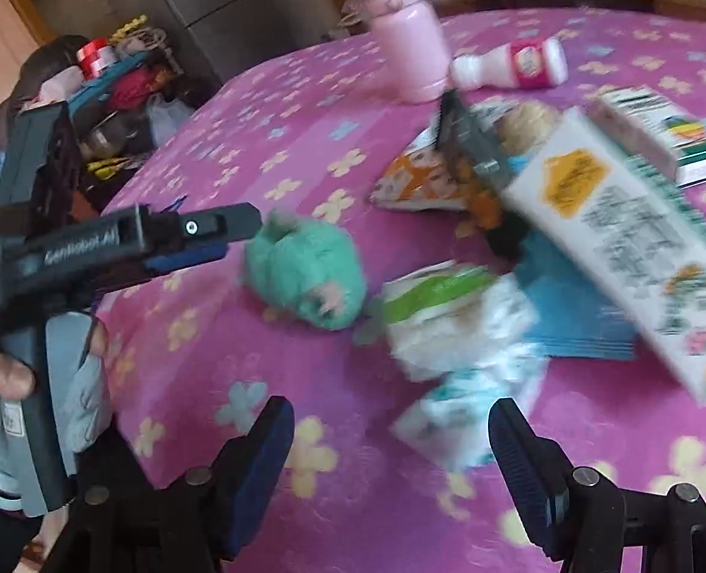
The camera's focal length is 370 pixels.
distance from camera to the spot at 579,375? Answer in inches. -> 5.5
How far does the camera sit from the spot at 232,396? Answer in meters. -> 0.225
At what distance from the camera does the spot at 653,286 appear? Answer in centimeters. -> 9.8
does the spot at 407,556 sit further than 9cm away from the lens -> Yes.
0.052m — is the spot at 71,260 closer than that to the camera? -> No.
